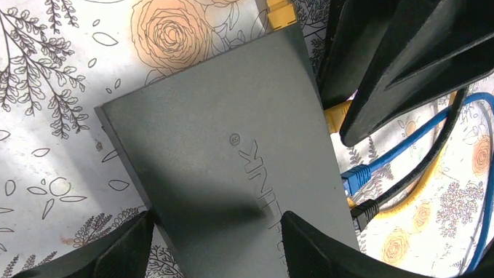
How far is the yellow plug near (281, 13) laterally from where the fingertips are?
32 millimetres to the right, approximately.
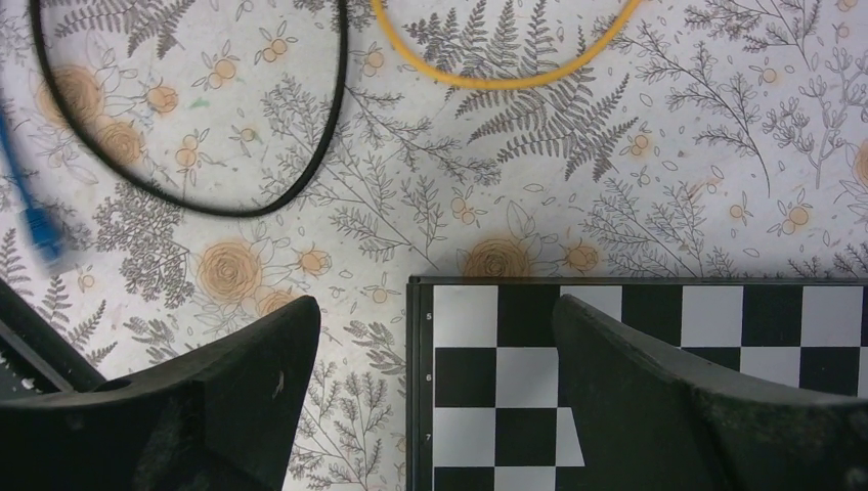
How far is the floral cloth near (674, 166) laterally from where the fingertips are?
154 millimetres to the right, approximately.
